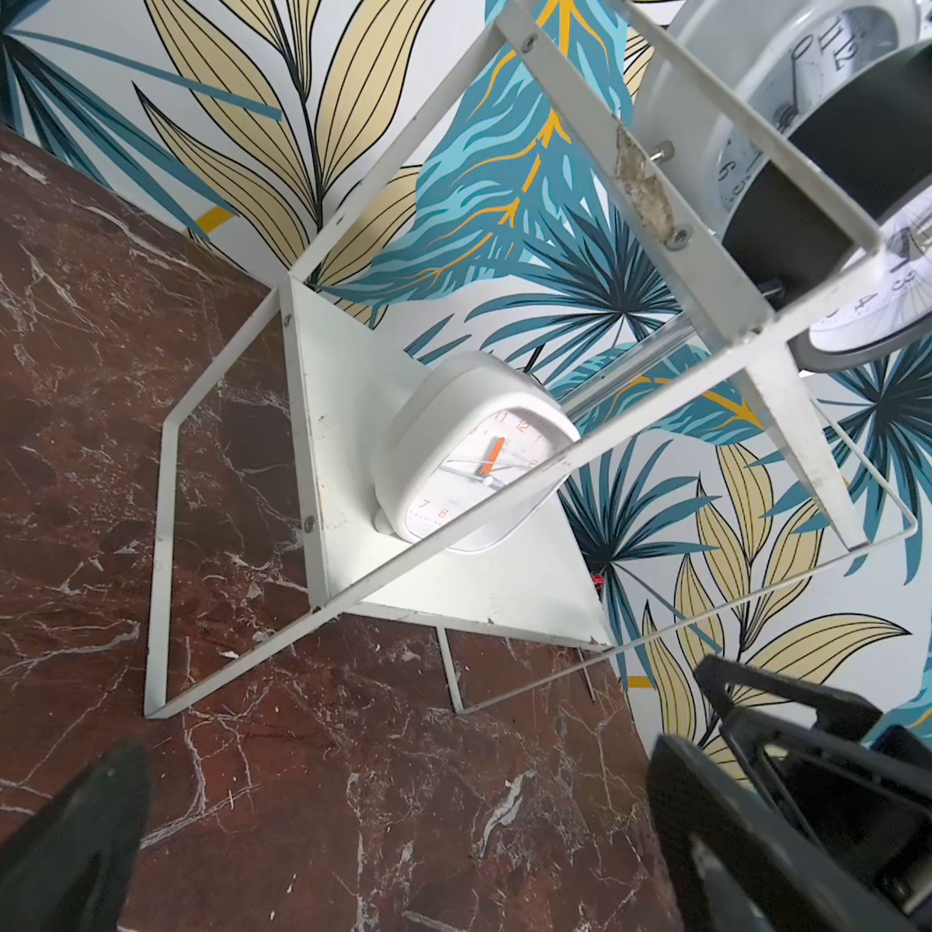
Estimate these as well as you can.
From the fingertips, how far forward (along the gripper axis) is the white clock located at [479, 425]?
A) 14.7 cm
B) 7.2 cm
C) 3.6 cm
A
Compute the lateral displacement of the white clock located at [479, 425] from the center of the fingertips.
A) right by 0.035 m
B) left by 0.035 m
A
